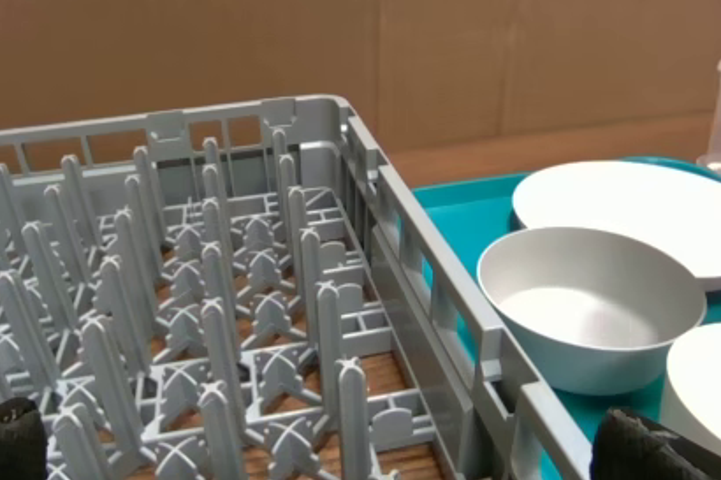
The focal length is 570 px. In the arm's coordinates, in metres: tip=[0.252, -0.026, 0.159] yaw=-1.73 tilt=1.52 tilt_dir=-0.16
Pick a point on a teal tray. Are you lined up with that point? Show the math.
Teal tray: pixel (466, 206)
Spot straight below the gripper: below the image
Error right in the image ~ 0.120 m
Error up in the image ~ 0.387 m
Image right, in the arm's axes = (cos(yaw), sin(yaw)) = (cos(-1.73), sin(-1.73)) = (-0.159, -0.987)
Image up, in the arm's axes = (-sin(yaw), cos(yaw)) = (0.987, -0.159)
Move = error right * image right + error up * image up = 0.120 * (-0.159, -0.987) + 0.387 * (0.987, -0.159) = (0.363, -0.180) m
Target = tip + move = (0.252, -0.026) + (0.363, -0.180) = (0.615, -0.206) m
Distance to move = sqrt(0.363**2 + (-0.180)**2) = 0.405 m
Lined up (within 0.02 m)? 0.405 >= 0.02, so no
